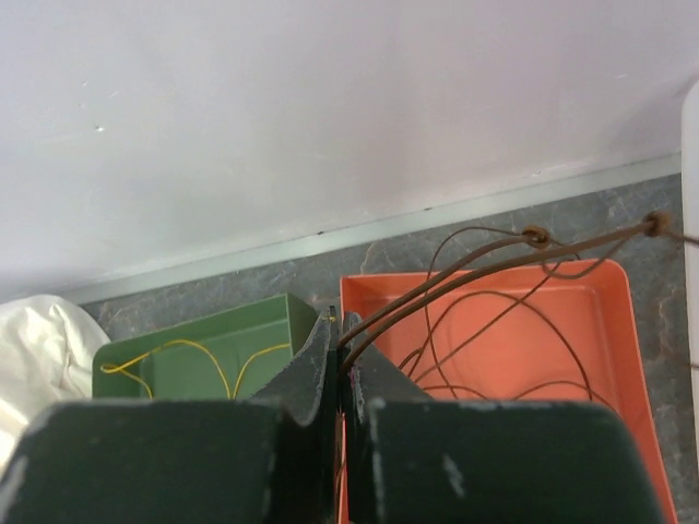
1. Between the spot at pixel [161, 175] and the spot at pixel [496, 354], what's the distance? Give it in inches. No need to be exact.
Around 12 inches.
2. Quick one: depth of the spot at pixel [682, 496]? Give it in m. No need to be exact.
Roughly 0.29 metres.
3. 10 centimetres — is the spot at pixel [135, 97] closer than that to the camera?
no
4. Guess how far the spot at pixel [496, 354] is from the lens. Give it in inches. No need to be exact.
I'd say 13 inches.
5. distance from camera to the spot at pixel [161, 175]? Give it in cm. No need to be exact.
Somewhere near 31 centimetres.
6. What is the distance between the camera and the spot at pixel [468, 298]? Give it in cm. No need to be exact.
Around 36 centimetres.
